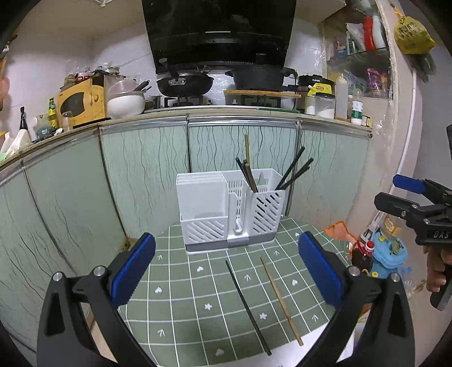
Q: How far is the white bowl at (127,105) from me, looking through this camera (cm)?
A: About 59.9 cm from the camera.
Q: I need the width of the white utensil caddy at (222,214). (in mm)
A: About 239 mm, judging by the image.
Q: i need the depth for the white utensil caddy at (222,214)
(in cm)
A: About 38.5 cm from the camera.
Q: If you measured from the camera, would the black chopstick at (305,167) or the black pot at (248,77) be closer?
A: Closer: the black chopstick
